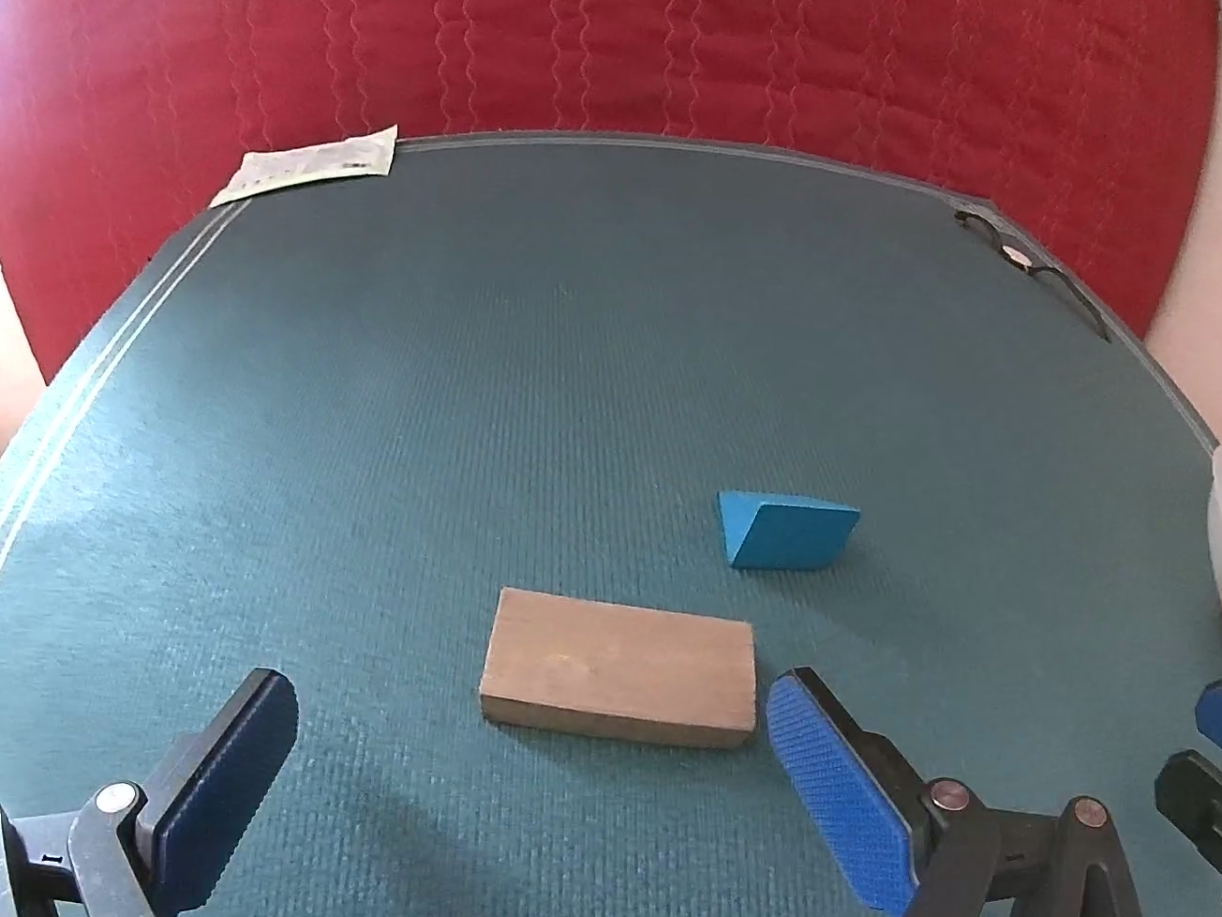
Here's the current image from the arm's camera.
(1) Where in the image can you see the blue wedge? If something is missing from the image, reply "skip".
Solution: (787, 532)
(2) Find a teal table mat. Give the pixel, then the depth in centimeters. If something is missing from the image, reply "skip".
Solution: (440, 410), 19 cm
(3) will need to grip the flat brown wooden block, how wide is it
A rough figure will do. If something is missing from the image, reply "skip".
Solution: About 3 cm across.
